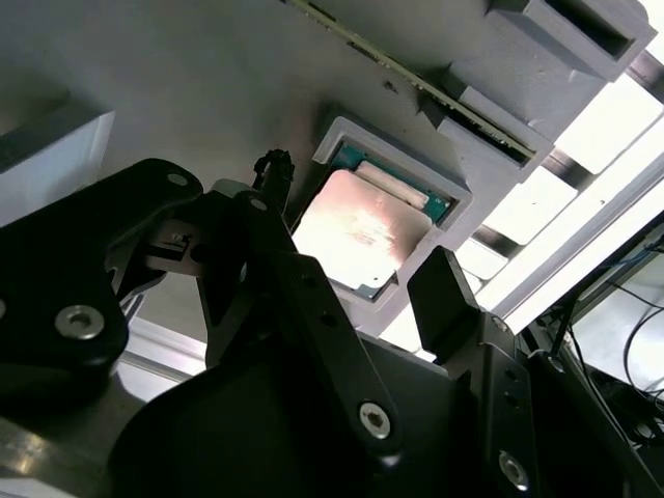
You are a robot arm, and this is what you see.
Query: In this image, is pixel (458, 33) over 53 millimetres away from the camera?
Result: Yes.
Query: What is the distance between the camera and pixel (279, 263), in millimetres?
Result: Roughly 92 millimetres.
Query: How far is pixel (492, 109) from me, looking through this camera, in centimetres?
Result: Roughly 12 centimetres.
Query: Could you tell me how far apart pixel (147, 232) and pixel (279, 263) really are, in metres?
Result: Roughly 0.03 metres.
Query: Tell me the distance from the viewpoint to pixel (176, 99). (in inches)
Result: Roughly 6 inches.
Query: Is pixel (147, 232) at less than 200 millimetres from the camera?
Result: Yes.
